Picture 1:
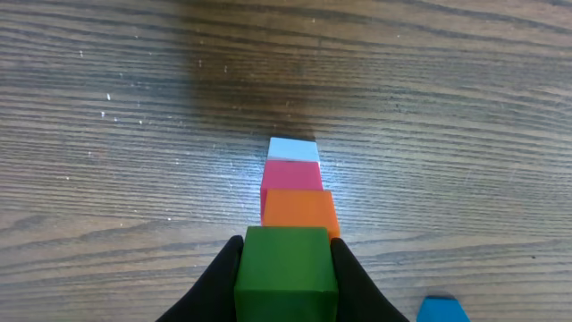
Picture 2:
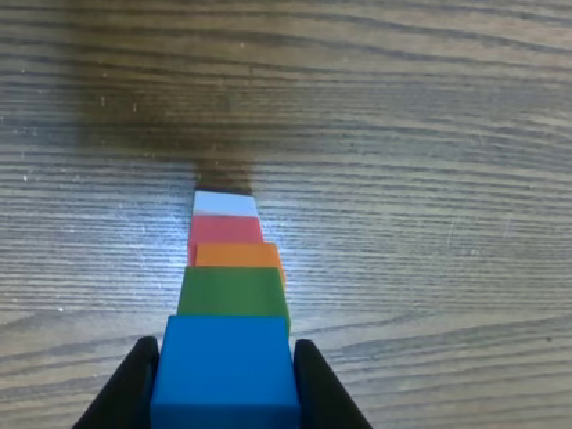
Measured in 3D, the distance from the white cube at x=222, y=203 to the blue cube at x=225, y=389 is 4.5 inches.
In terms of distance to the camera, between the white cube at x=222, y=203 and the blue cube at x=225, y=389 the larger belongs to the white cube.
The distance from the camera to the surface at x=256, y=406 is 3.0 inches.
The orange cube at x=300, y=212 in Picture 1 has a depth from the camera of 4.4 inches.
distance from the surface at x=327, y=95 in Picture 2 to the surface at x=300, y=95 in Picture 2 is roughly 0.4 inches
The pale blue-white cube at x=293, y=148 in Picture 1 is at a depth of 6.1 inches.
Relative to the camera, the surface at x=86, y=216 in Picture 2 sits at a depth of 7.5 inches.
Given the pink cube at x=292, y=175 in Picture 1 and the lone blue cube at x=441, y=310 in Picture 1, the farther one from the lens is the lone blue cube.
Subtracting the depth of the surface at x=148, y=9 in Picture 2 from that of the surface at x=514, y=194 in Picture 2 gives 1.9 inches.
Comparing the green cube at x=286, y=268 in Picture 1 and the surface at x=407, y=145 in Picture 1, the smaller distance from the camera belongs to the green cube at x=286, y=268 in Picture 1.
